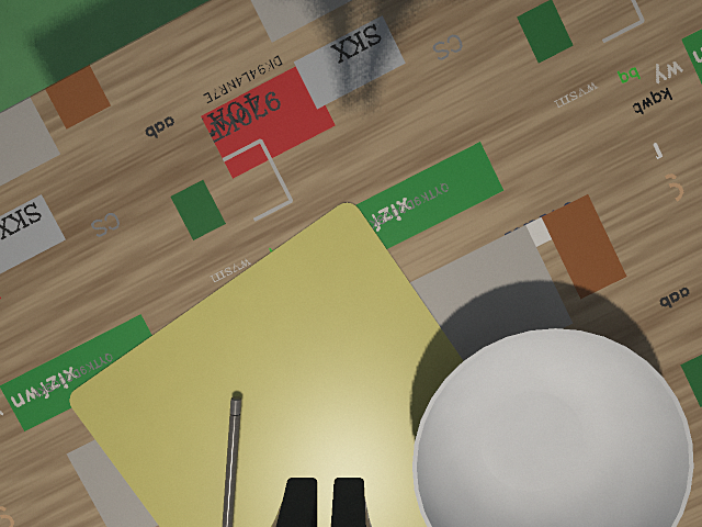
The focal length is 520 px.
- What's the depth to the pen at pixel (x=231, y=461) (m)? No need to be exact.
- From the lens, the pen at pixel (x=231, y=461) is about 0.40 m away.
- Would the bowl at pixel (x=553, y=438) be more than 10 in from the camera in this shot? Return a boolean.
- True
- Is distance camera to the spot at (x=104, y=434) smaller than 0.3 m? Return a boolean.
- False
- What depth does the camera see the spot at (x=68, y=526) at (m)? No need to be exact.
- The spot at (x=68, y=526) lies at roughly 0.41 m from the camera.
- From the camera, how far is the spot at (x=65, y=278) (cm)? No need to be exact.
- In camera coordinates, the spot at (x=65, y=278) has a depth of 40 cm.
